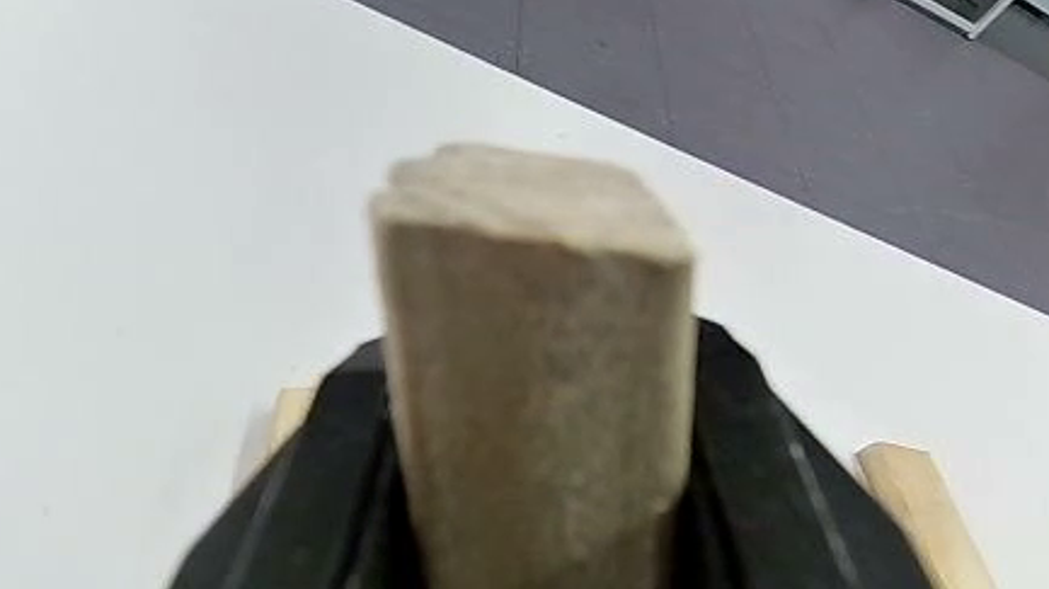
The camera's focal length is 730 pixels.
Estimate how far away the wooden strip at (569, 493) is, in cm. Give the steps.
True size ≈ 2.2 cm
Opposite edges: (410, 504), (681, 487)
Size in pixels = √((681 − 410)² + (504 − 487)²) = 272 px
Distance from the camera = focal length × true size / size in pixels = 730 × 2.2 / 272 = 5.9 cm
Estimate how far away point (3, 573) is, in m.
0.216
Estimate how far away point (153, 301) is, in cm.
29.4
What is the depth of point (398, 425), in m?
0.060
